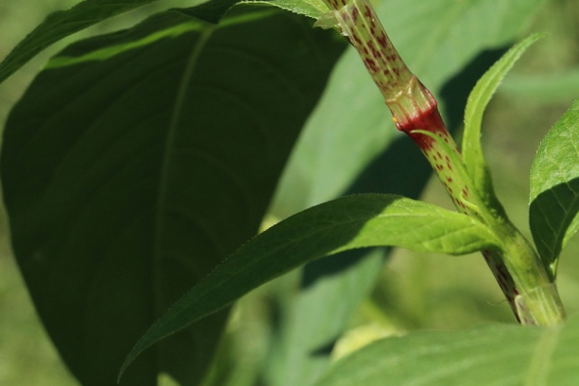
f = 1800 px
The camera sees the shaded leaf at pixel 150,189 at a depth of 43.2 cm.
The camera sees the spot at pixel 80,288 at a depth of 42.6 cm.
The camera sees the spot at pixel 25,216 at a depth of 41.9 cm.
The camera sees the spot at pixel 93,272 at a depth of 42.8 cm.
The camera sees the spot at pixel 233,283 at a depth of 31.9 cm.
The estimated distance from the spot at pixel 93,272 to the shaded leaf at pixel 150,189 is 2.4 cm.
